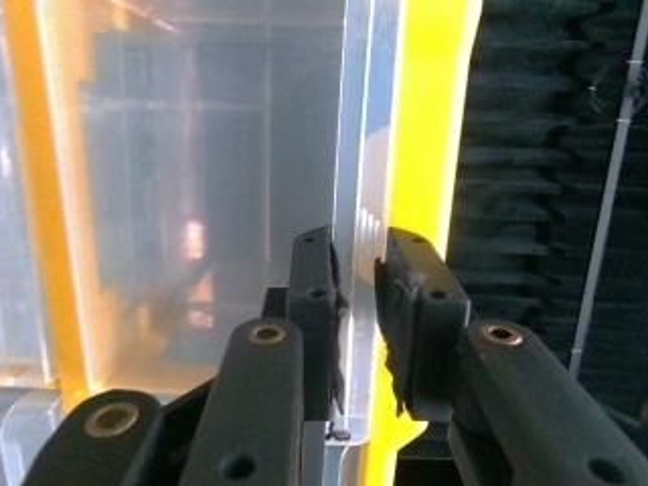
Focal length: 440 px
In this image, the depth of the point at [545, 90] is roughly 1932 millimetres.
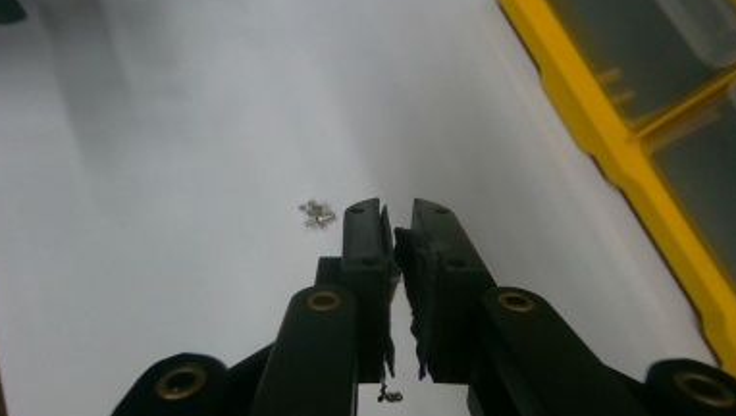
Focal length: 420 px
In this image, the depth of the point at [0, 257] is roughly 231 millimetres.
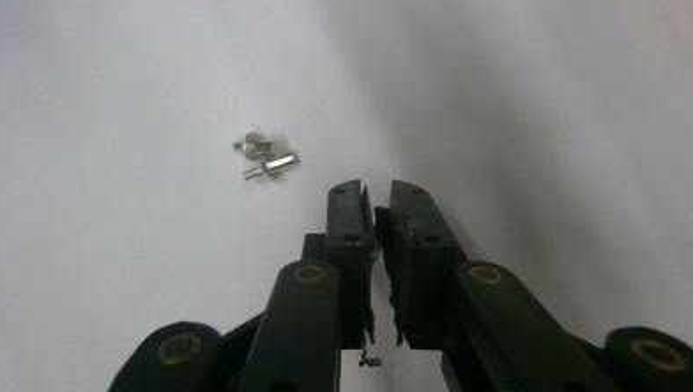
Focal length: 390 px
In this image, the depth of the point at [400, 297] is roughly 82 millimetres.
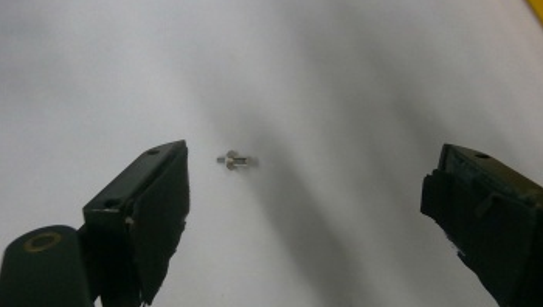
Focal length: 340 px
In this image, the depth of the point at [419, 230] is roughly 161 millimetres.
